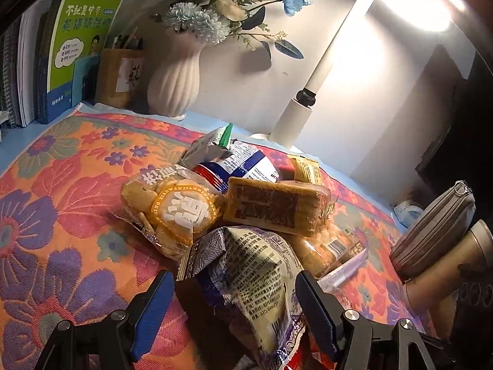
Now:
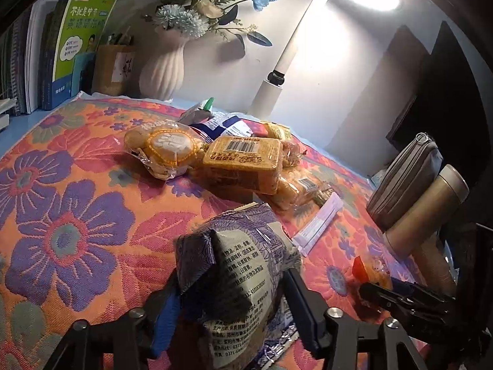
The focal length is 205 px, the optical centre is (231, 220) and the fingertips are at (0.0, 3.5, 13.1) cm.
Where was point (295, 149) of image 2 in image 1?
[328, 201]
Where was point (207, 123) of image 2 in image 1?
[223, 164]
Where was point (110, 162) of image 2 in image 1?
[100, 219]
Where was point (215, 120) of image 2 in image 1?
[233, 159]
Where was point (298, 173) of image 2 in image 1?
[326, 232]
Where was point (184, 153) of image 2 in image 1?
[201, 225]
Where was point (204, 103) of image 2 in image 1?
[220, 133]
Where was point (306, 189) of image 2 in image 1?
[336, 257]
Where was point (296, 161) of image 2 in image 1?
[327, 218]
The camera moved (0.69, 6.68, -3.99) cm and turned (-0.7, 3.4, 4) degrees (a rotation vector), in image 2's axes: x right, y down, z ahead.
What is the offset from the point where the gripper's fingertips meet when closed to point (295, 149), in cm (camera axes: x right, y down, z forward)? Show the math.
In image 1: (328, 201)
Lens distortion: too large to triangulate
Depth by eye ≈ 26.1 cm
Right of the camera ≈ 8.9 cm
Down from the camera ≈ -9.8 cm
From the fingertips = (right, down, depth) − fingertips = (8.9, -9.8, 26.1) − (0.0, 3.5, 13.1) = (8.9, -13.3, 13.0) cm
Between the fingers? no
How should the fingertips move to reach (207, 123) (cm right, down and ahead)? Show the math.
In image 1: (223, 164)
Lens distortion: too large to triangulate
Depth by eye ≈ 24.5 cm
Right of the camera ≈ -3.1 cm
Down from the camera ≈ -12.6 cm
From the fingertips = (right, down, depth) − fingertips = (-3.1, -12.6, 24.5) − (0.0, 3.5, 13.1) = (-3.1, -16.1, 11.4) cm
Between the fingers? no
